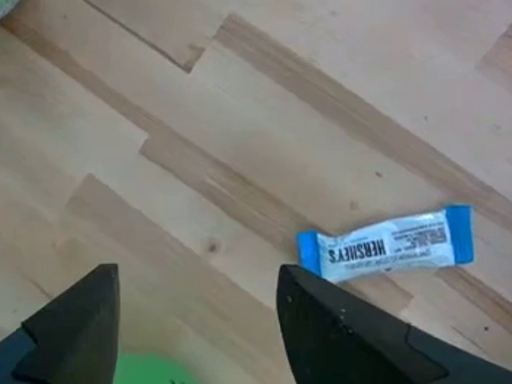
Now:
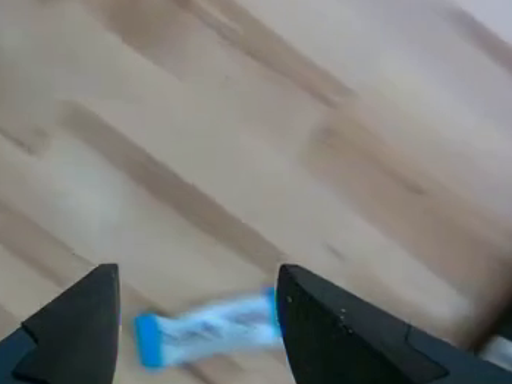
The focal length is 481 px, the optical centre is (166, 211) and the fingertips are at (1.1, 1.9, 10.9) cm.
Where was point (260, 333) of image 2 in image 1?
[429, 253]
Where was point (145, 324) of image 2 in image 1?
[305, 241]
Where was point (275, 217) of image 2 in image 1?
[452, 128]
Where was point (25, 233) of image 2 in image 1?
[182, 152]
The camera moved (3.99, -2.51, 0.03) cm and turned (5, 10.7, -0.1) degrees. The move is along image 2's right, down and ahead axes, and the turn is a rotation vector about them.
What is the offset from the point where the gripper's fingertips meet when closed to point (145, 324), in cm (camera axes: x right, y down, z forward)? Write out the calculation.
In image 1: (305, 241)
Lens distortion: small
With the camera's turn undone = (305, 241) rotated by (-5, -10.7, 0.1) degrees = (212, 282)
Parallax in x = 212 - 145 = 67 px
Pixels from centre = 212 - 166 = 46 px
Depth = (focal length * move right - pixels from centre * move ahead) / parallax = (481 * 3.99 - 46 * 0.03) / 67 = (1919.19 - 1.38) / 67 = 1917.81 / 67 = 28.6 cm
Right of the camera = (x - centre x) * depth / focal length = (145 - 166) * 28.6 / 481 = -1.2 cm
Down from the camera = (y - centre y) * depth / focal length = (324 - 211) * 28.6 / 481 = 6.7 cm
Offset = (right, down, depth) - fingertips = (-1.2, 6.7, 28.6) - (1.1, 1.9, 10.9) = (-2.3, 4.8, 17.7) cm
Would the fingertips close on that exact spot? no
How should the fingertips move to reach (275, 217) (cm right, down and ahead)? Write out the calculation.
In image 1: (452, 128)
Lens distortion: small
With the camera's turn undone = (452, 128) rotated by (-5, -10.7, 0.1) degrees = (339, 176)
Parallax in x = 339 - 275 = 64 px
Pixels from centre = 339 - 166 = 173 px
Depth = (focal length * move right - pixels from centre * move ahead) / parallax = (481 * 3.99 - 173 * 0.03) / 64 = (1919.19 - 5.19) / 64 = 1914 / 64 = 29.9 cm
Right of the camera = (x - centre x) * depth / focal length = (275 - 166) * 29.9 / 481 = 6.8 cm
Down from the camera = (y - centre y) * depth / focal length = (217 - 211) * 29.9 / 481 = 0.4 cm
Offset = (right, down, depth) - fingertips = (6.8, 0.4, 29.9) - (1.1, 1.9, 10.9) = (5.7, -1.5, 19.0) cm
Would the fingertips close on that exact spot? no
